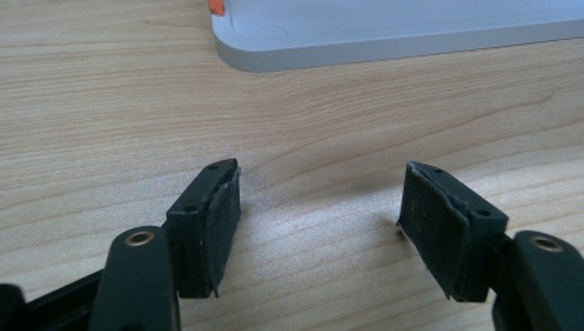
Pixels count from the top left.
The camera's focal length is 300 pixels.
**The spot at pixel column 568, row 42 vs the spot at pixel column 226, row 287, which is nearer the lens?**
the spot at pixel column 226, row 287

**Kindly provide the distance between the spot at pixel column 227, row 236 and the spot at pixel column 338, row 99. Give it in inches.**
3.4 in

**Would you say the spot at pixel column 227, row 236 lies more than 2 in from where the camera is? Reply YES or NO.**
YES

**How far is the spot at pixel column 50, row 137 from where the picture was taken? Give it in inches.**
4.8 in

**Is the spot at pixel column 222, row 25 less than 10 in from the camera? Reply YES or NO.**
YES

